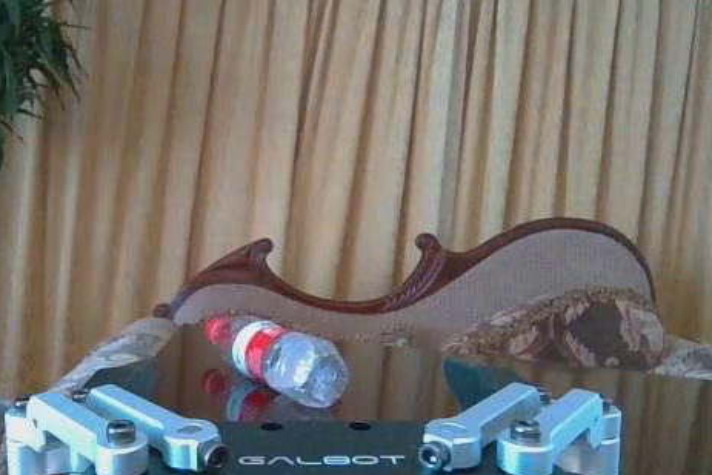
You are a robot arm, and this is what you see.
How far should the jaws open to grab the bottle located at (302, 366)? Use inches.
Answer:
2.2 inches
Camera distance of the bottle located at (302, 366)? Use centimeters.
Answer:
57.1 centimeters
